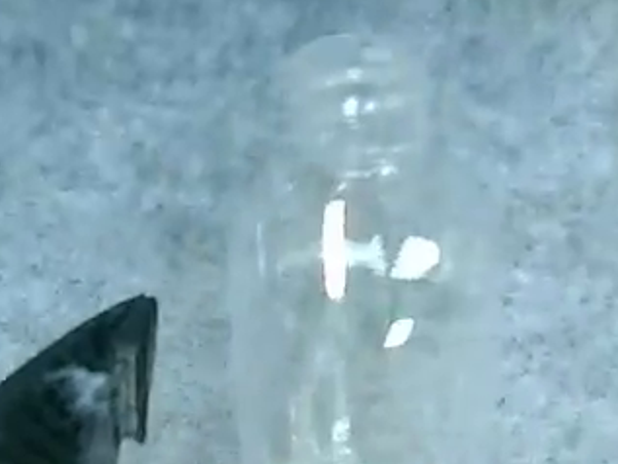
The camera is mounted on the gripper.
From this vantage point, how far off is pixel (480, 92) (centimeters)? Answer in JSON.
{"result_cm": 14.2}
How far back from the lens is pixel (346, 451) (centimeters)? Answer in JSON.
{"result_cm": 17.9}
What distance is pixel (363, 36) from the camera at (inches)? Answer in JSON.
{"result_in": 5.4}
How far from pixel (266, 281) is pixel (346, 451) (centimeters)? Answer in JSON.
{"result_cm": 4.2}
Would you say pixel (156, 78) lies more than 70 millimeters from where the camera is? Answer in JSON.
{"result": true}
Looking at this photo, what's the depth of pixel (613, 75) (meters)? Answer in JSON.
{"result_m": 0.141}
